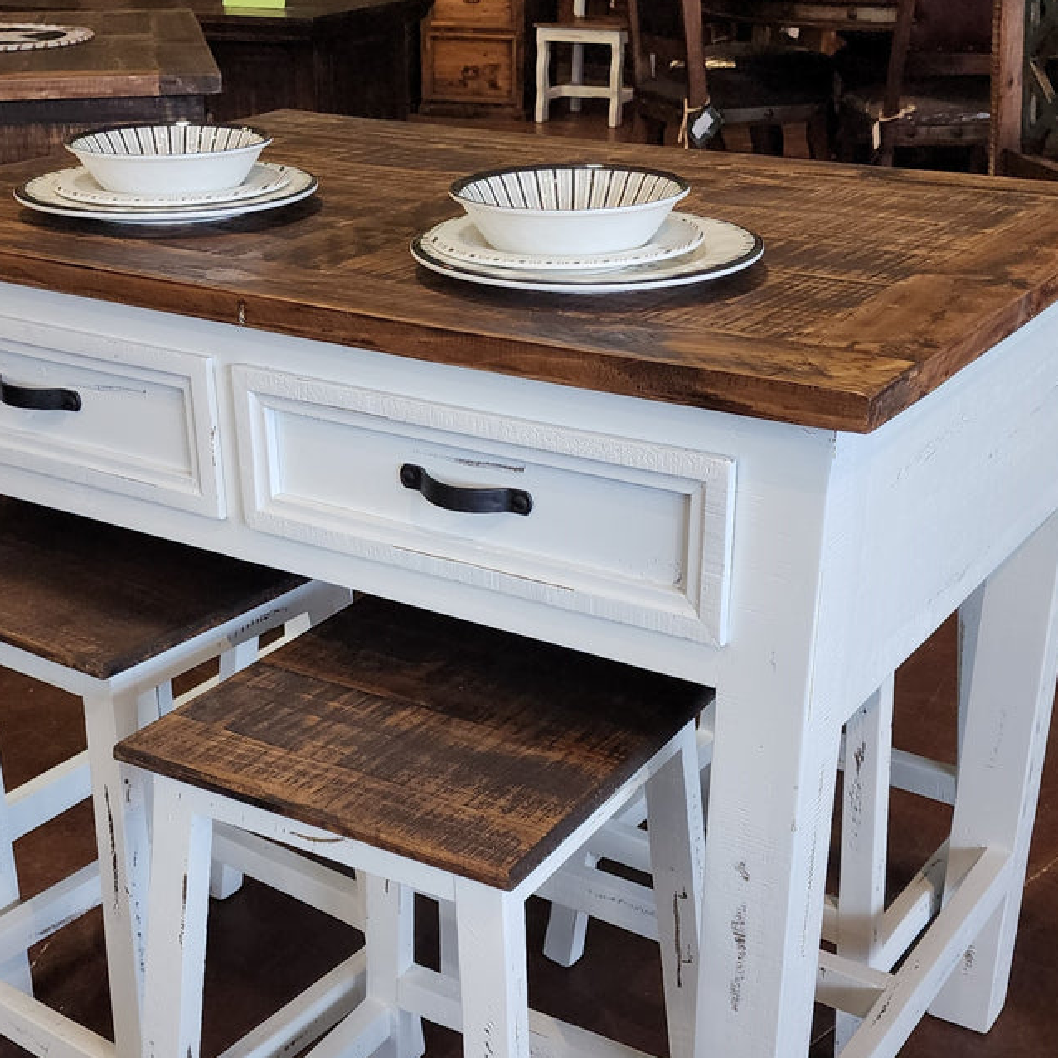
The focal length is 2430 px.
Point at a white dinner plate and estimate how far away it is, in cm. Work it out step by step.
Location: (621, 277)
Endpoints: (420, 264), (763, 254)
Size in the image = √((763 - 420)² + (264 - 254)²) = 343 px
Physical size ≈ 27.0 cm
Depth = focal length × physical size / size in the image = 2430 × 27.0 / 343 = 191.3 cm
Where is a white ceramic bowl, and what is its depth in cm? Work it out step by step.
Location: (569, 206)
Endpoints: (465, 208), (677, 203)
Size in the image = √((677 - 465)² + (208 - 203)²) = 212 px
Physical size ≈ 16.9 cm
Depth = focal length × physical size / size in the image = 2430 × 16.9 / 212 = 193.7 cm
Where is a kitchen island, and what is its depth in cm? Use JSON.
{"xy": [627, 539], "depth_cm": 184.2}
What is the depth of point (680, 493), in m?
1.798
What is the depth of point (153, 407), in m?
2.077
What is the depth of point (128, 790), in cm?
213.5
